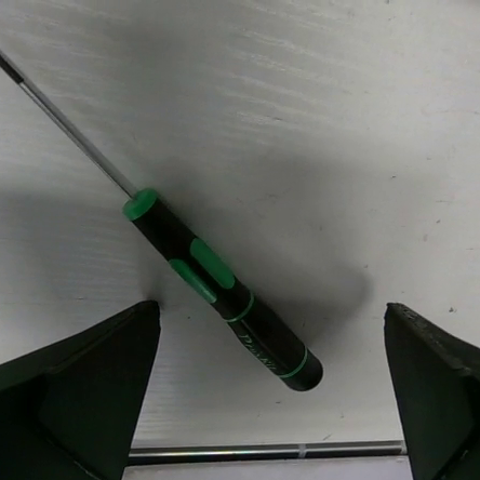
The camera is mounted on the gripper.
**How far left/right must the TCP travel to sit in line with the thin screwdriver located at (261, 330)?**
Left by 0.3 cm.

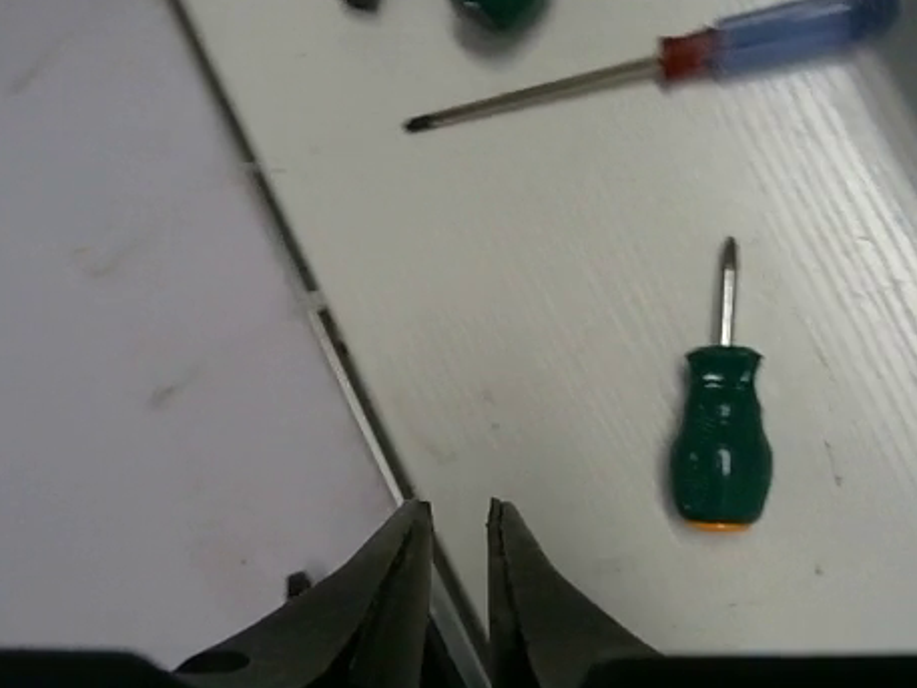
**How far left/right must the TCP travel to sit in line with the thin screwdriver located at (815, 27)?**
Right by 11.0 cm.

